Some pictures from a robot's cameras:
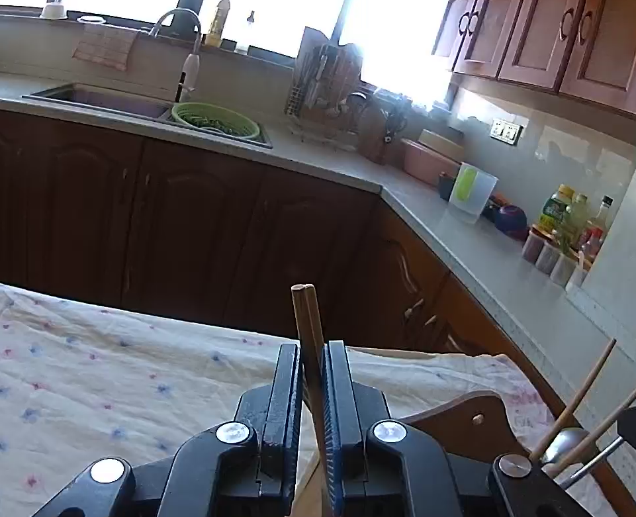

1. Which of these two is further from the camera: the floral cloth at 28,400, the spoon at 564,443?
the floral cloth
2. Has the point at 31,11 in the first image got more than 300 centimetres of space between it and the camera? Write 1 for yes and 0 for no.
0
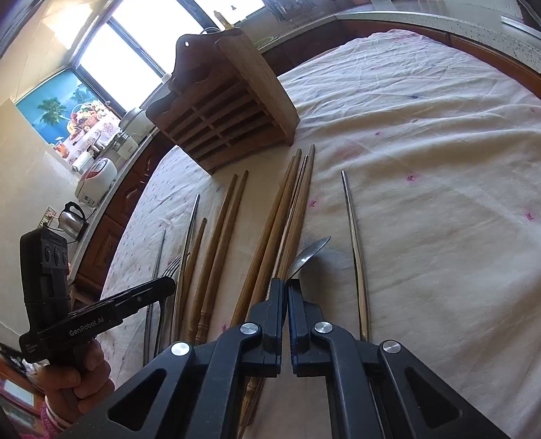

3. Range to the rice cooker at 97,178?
102.9 centimetres
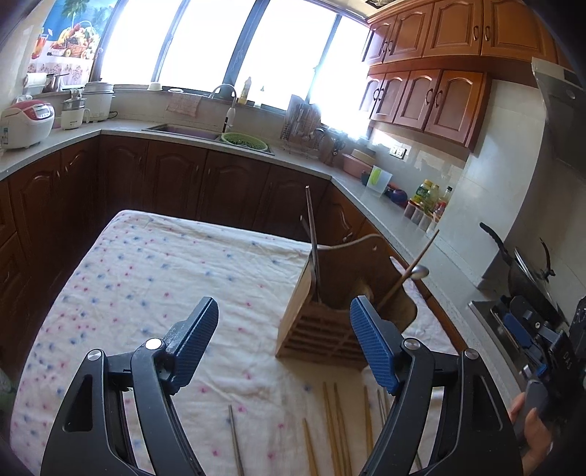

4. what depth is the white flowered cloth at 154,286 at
30.8 centimetres
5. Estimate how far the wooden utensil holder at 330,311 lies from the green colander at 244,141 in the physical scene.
129.2 centimetres
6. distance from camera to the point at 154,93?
126.0 centimetres
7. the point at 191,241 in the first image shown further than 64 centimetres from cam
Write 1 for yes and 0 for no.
1
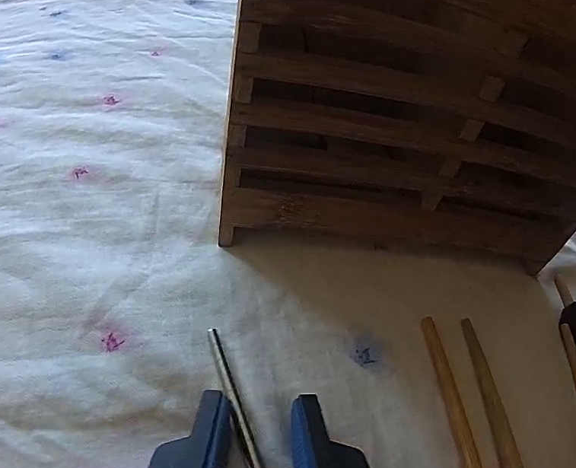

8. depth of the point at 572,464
13.0 centimetres
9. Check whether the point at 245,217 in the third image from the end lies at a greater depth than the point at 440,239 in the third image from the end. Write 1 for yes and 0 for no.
1
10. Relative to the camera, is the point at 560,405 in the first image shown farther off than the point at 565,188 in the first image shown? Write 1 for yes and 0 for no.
0
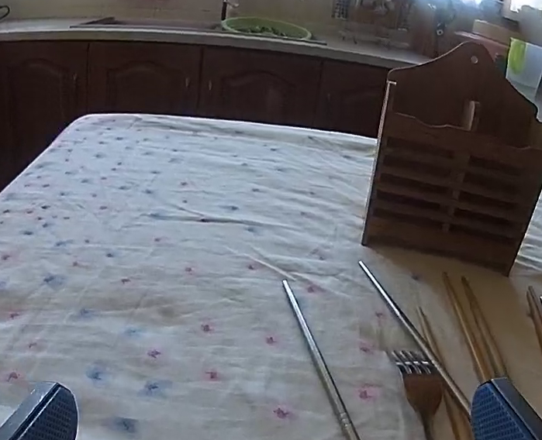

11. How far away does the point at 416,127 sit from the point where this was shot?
35.8 centimetres
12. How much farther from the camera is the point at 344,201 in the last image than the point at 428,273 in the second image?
39.2 centimetres
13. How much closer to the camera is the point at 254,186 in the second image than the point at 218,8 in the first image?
113.8 centimetres
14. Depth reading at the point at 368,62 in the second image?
26.0 centimetres
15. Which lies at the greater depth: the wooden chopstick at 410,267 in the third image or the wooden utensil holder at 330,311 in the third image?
the wooden chopstick
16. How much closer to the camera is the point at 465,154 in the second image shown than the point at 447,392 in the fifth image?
15.0 centimetres
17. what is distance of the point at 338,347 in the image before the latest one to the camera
14.3 centimetres
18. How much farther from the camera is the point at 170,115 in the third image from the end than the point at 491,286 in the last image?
99.5 centimetres
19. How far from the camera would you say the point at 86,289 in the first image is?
118.8 centimetres
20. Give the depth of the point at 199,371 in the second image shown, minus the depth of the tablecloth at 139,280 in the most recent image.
-25.4 centimetres
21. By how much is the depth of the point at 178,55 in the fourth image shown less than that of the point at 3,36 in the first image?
91.3 centimetres
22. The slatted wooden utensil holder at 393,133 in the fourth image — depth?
13.2 centimetres
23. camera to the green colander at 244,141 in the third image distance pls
128.8 centimetres
